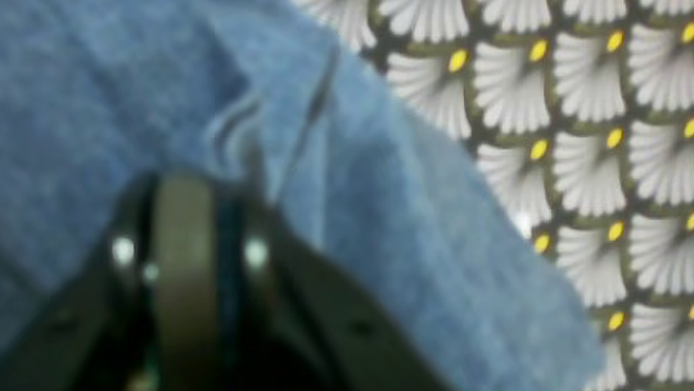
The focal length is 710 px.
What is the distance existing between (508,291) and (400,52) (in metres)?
0.070

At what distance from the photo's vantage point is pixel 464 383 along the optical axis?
0.550ft

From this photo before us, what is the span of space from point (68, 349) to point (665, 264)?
21.4 centimetres

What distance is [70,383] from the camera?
6.9 centimetres

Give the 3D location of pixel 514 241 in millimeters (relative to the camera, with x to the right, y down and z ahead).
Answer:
(39, 12, 179)

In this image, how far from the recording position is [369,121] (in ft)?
0.549

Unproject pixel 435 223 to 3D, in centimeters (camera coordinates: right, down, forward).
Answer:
(1.9, 0.7, 16.9)

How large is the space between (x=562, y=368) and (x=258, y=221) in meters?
0.109

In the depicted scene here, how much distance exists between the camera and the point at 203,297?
0.292 feet

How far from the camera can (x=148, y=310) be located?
9.0cm

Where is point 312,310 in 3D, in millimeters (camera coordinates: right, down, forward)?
(-4, 14, 85)

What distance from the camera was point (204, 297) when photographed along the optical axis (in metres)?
0.089

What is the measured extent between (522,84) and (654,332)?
0.094m

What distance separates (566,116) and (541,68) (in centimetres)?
1.6

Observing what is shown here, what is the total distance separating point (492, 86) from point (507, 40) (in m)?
0.013

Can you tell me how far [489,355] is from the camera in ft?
0.555

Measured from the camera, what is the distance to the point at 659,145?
9.47 inches

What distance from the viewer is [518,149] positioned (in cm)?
21.9
